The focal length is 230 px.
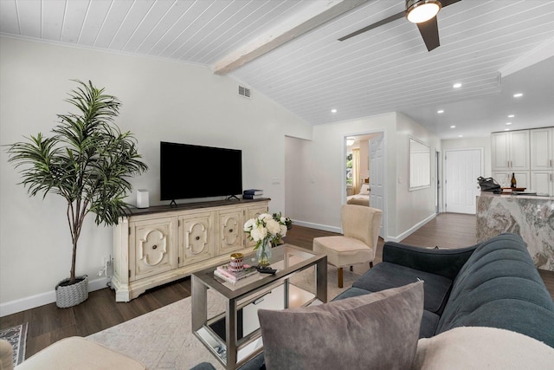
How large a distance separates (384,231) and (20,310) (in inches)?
201

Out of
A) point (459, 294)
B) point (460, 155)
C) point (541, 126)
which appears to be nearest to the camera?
point (459, 294)

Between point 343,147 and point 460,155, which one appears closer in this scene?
point 343,147

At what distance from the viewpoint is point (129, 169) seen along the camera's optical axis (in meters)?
2.41

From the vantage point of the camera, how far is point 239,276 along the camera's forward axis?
5.66 ft

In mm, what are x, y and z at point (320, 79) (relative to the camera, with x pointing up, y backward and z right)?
(1644, -3615, 680)

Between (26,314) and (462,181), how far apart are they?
32.9ft

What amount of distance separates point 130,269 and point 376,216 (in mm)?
2763

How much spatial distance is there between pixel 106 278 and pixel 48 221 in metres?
0.84

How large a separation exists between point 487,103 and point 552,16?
85.1 inches

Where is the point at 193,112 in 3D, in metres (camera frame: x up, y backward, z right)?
(1.06, -3.38, -1.22)

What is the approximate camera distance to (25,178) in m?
2.23

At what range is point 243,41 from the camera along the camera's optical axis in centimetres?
283

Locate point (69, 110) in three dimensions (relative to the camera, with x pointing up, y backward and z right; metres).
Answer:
(0.78, -2.43, -2.16)

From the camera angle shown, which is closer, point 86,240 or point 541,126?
point 86,240

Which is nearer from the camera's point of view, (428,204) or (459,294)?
(459,294)

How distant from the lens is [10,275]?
7.16 feet

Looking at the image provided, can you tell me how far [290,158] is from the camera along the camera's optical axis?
6137mm

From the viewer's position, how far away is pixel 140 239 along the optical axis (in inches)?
97.3

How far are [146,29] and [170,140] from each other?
126cm

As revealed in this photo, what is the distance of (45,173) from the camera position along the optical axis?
2031mm

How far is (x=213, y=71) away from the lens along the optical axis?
11.6 feet

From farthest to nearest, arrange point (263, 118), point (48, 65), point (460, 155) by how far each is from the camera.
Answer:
1. point (460, 155)
2. point (263, 118)
3. point (48, 65)
